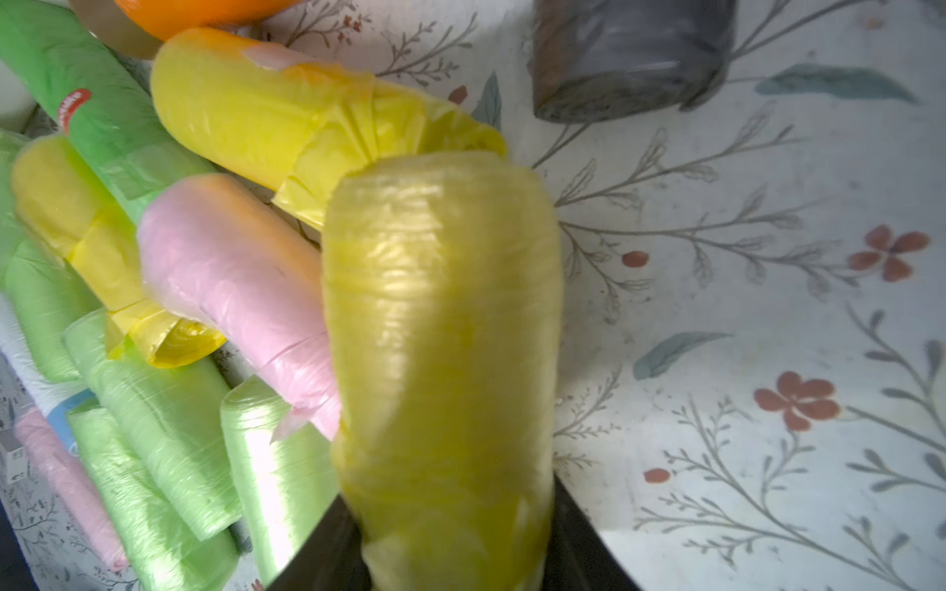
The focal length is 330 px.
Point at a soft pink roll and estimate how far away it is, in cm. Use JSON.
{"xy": [231, 269], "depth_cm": 13.0}
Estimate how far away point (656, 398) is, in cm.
12.2
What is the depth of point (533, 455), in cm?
6.7
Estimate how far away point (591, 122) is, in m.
0.113
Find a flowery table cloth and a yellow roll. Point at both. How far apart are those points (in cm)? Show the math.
Flowery table cloth: at (750, 436), depth ≈ 11.3 cm
Yellow roll: at (287, 119), depth ≈ 10.3 cm
Gap in the image plane ≈ 18.1 cm
Depth gap = 11.3 − 10.3 = 1.0 cm
Total distance = √(gap in the image plane² + depth gap²) = √(18.1² + 1.0²) = 18.1 cm
